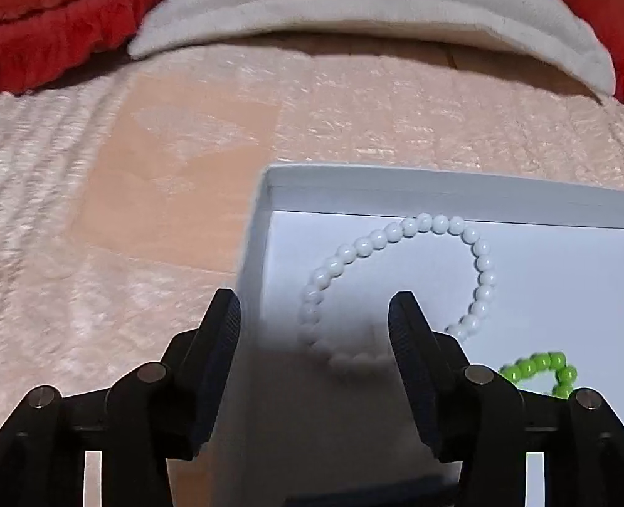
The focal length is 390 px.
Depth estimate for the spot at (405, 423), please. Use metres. 0.148 metres.
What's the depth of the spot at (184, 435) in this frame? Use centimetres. 7.1 centimetres.
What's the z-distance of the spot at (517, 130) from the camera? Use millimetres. 245 millimetres.
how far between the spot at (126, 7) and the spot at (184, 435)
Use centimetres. 32.5 centimetres.
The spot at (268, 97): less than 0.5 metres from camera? Yes.
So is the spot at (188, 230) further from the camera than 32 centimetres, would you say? No.
